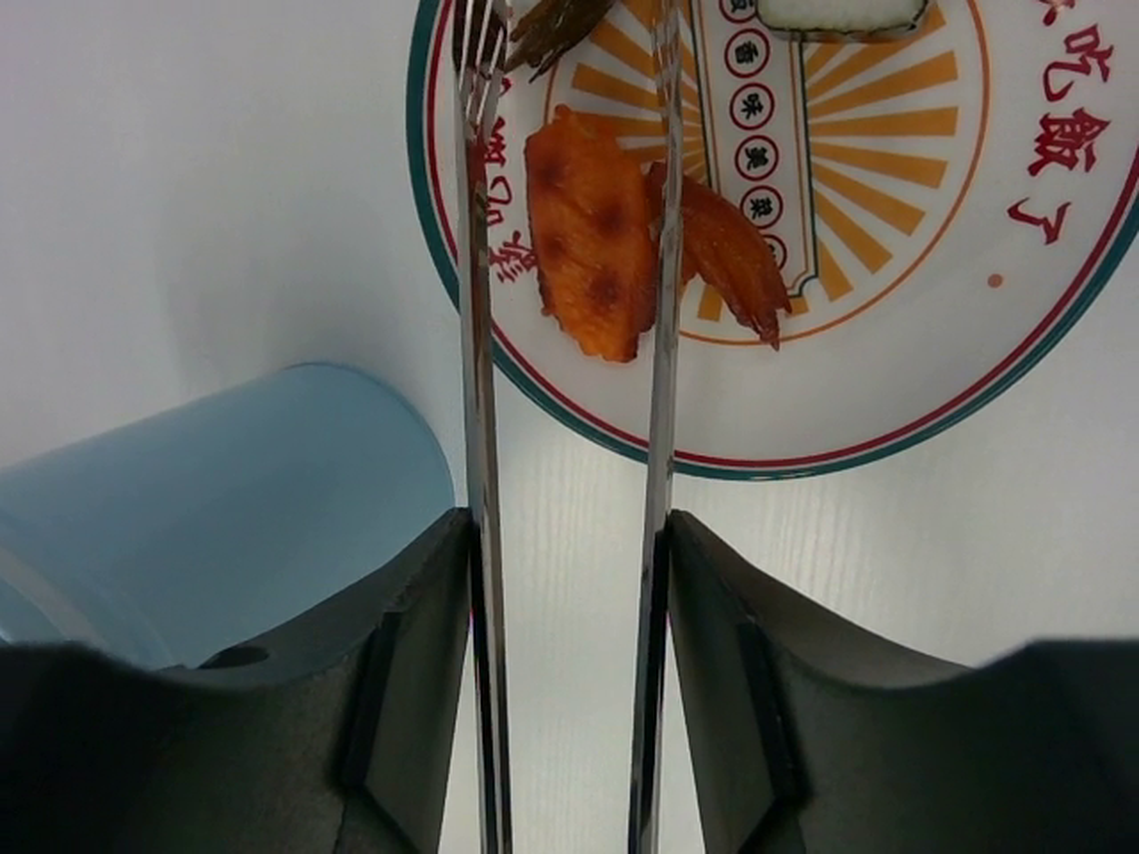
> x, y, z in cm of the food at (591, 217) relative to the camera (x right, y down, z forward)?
(0.5, -6.5, 20.8)
